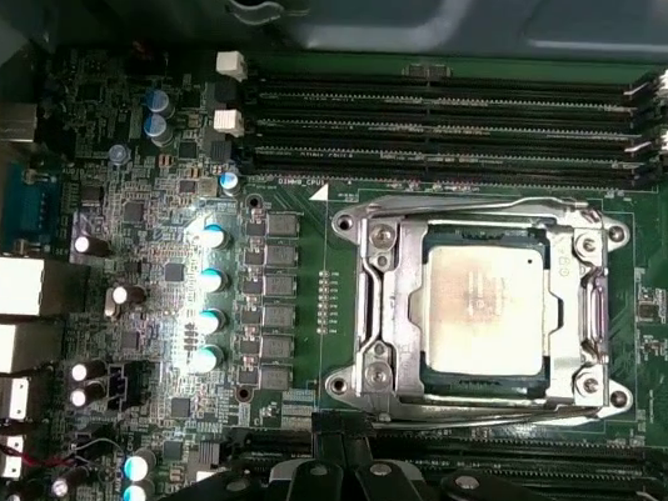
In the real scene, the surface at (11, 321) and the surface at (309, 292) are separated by 4 inches, point to point.
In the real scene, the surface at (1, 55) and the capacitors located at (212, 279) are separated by 3 inches, point to point.
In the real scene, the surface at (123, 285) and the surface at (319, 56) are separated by 4 inches, point to point.
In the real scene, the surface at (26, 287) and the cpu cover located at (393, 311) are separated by 4 inches, point to point.
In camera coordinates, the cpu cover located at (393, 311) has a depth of 7 inches.
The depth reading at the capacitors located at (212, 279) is 6 inches.
